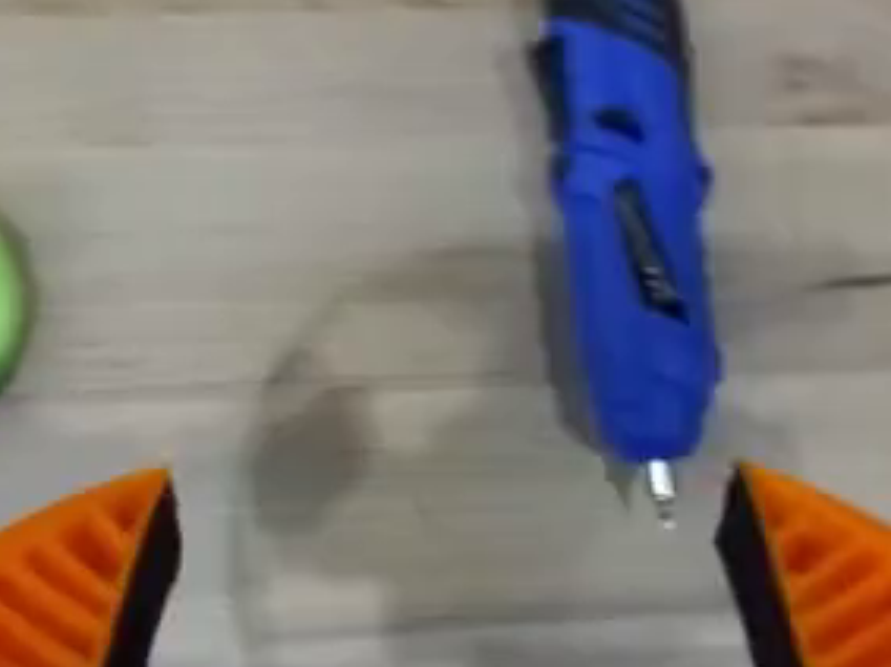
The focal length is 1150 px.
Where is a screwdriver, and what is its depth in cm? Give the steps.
Position in the image: (612, 51)
Edges: (561, 213), (707, 190)
Size in the image = sqrt((707 - 561)^2 + (213 - 190)^2) = 148 px
Real size: about 4.9 cm
Distance from the camera = focal length * real size / size in the image = 1150 * 4.9 / 148 = 38.1 cm
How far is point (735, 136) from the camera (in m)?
0.417
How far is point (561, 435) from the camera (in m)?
0.418
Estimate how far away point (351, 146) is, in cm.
40.9
